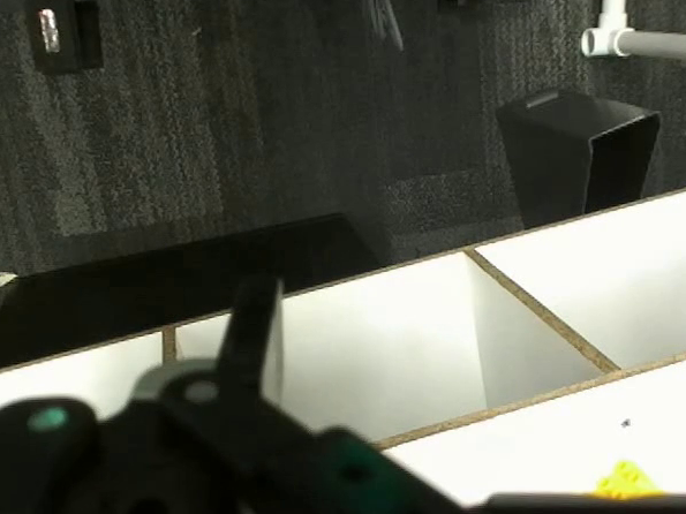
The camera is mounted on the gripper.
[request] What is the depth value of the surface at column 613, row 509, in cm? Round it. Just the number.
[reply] 9
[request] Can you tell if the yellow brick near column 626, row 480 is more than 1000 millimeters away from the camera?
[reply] no
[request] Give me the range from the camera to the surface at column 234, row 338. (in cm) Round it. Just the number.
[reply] 13
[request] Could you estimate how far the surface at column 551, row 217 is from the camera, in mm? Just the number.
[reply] 1354
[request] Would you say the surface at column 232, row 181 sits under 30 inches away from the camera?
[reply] no
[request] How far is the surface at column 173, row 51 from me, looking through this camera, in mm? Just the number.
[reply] 1299
